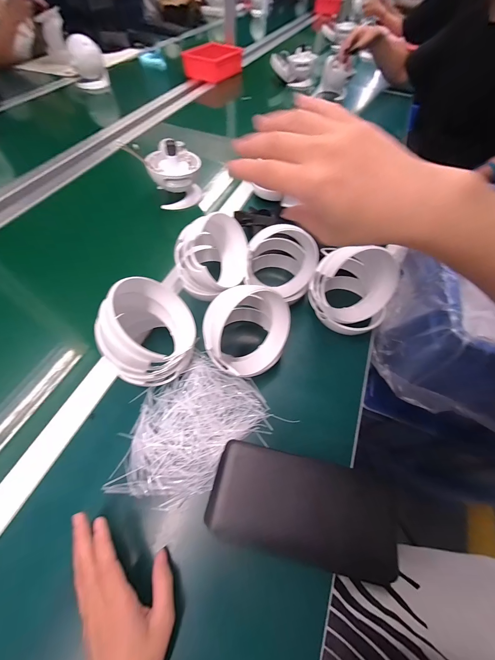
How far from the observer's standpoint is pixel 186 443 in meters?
0.325

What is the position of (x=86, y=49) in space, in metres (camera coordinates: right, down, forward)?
(-0.596, -1.034, 0.934)

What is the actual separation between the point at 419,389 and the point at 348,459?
0.148m

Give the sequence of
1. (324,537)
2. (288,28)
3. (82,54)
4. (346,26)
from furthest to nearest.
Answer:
(288,28) > (346,26) > (82,54) > (324,537)

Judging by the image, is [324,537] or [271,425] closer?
[324,537]

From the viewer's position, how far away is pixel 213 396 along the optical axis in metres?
0.361

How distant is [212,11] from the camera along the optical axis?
1.770m

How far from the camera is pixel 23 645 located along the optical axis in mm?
313

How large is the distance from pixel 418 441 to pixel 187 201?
2.554 ft

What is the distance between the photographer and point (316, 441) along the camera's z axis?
0.343 m

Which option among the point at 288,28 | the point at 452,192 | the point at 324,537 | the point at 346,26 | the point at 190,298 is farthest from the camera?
the point at 288,28

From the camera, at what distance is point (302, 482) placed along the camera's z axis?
0.744 ft

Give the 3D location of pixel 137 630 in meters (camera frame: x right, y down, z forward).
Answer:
(-0.093, 0.252, 0.212)

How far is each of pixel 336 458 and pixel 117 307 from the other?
1.203ft

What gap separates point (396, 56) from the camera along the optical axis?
1082mm

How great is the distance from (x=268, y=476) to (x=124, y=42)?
2034 mm

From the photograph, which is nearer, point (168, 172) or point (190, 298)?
point (190, 298)

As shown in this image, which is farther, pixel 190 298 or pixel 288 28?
pixel 288 28

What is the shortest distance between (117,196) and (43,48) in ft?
4.157

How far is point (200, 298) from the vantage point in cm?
45.6

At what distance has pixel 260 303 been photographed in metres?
0.406

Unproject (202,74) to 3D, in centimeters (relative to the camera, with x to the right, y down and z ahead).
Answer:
(-19.1, -108.7, 107.8)

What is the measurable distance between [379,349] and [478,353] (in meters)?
0.138
